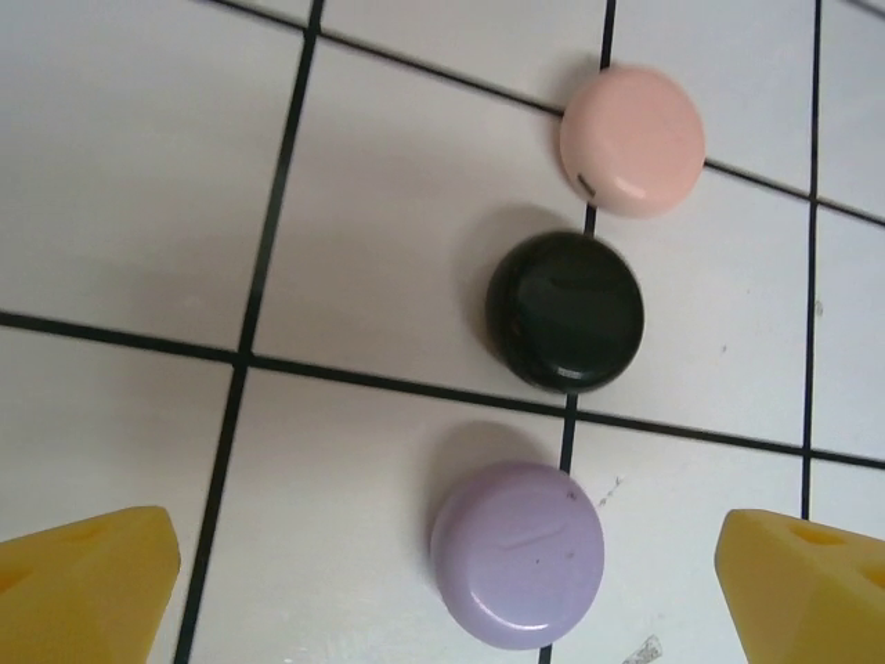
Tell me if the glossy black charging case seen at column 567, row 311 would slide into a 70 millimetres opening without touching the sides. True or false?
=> True.
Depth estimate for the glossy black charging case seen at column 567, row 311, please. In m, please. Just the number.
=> 0.156
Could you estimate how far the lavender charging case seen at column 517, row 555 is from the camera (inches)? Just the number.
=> 5.7
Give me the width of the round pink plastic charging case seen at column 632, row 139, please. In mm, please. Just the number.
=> 49
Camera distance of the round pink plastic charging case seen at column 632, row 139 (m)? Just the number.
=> 0.170
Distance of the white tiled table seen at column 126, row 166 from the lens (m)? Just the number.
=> 0.143
